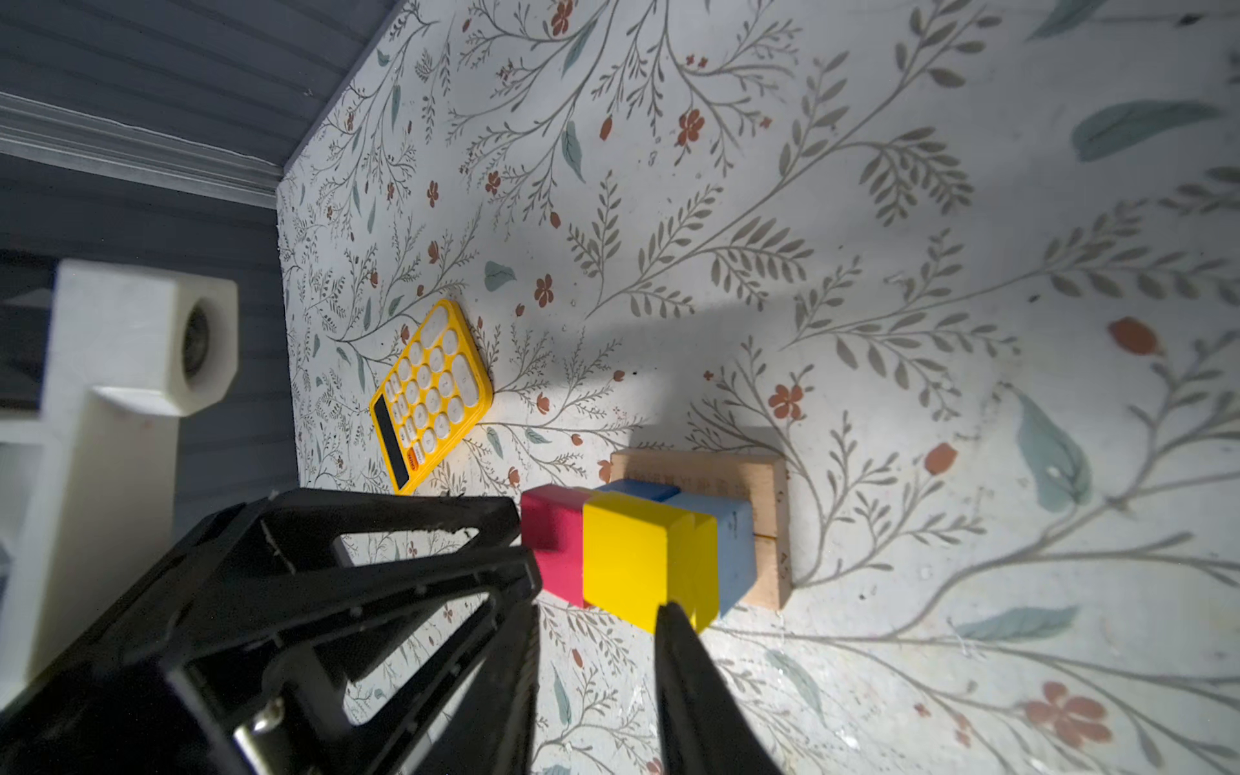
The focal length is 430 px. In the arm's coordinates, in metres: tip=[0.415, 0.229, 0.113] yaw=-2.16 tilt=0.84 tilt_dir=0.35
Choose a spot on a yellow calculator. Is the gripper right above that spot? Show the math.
Yellow calculator: at (433, 392)
Spot straight below the gripper: (674, 572)
Offset right in the image ≈ -0.229 m
Offset up in the image ≈ 0.040 m
Image right, in the arm's axes = (cos(yaw), sin(yaw)) = (cos(-2.16), sin(-2.16)) = (-0.556, -0.831)
Image up, in the arm's axes = (-sin(yaw), cos(yaw)) = (0.831, -0.556)
Move = offset right * image right + offset up * image up = -0.229 * (-0.556, -0.831) + 0.040 * (0.831, -0.556) = (0.161, 0.168) m
New position = tip + move = (0.415, 0.229) + (0.161, 0.168) = (0.576, 0.397) m
Length of the move = sqrt(0.161^2 + 0.168^2) = 0.233 m
Lined up (within 0.02 m)? 0.233 >= 0.02, so no
